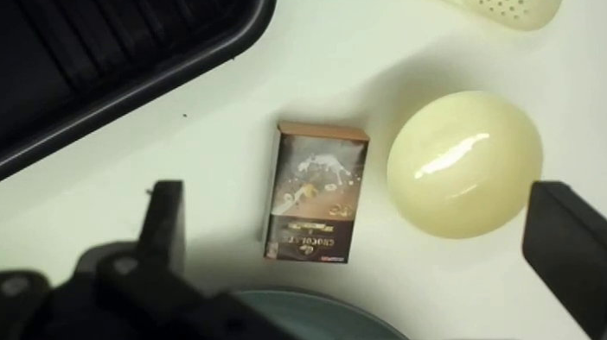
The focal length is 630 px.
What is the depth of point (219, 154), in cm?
35.6
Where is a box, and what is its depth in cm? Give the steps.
Position in the image: (321, 151)
Endpoints: (309, 260), (324, 125)
Apparent size = sqrt((324 - 309)**2 + (260 - 125)**2) = 136 px
True size ~ 7.6 cm
Depth = focal length * true size / apparent size = 630 * 7.6 / 136 = 35.2 cm
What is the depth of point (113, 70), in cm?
34.0
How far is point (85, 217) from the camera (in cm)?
36.4
